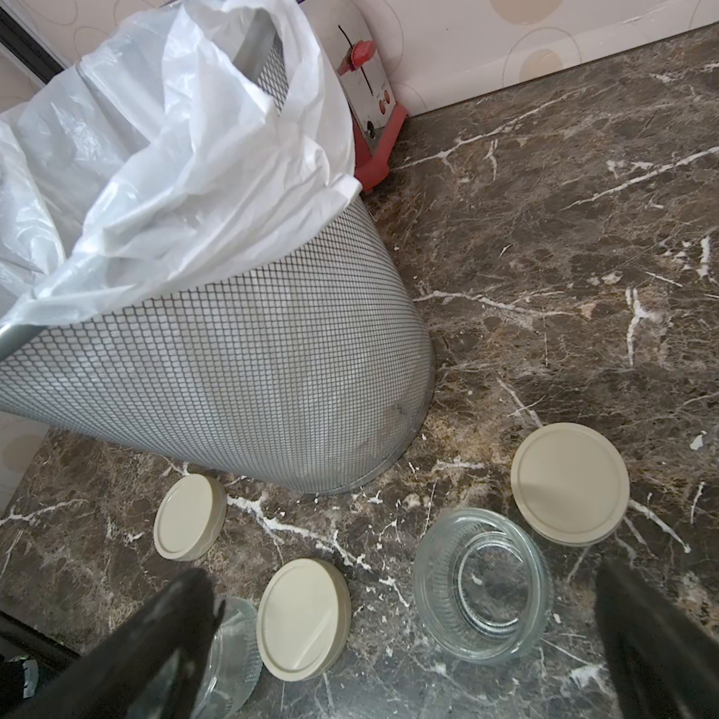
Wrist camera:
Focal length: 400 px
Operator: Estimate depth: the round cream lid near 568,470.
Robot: 290 mm
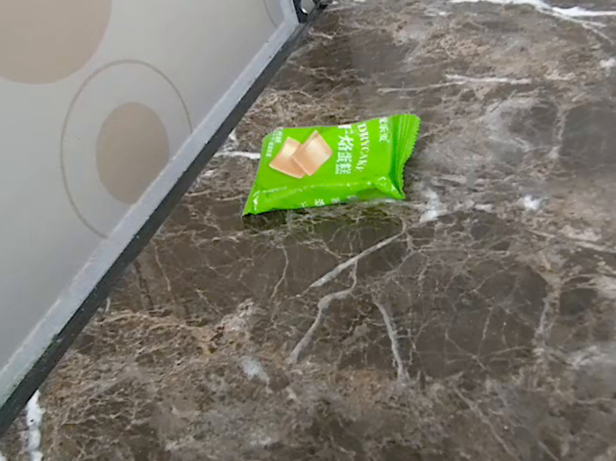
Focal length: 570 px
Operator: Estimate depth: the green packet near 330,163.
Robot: 268 mm
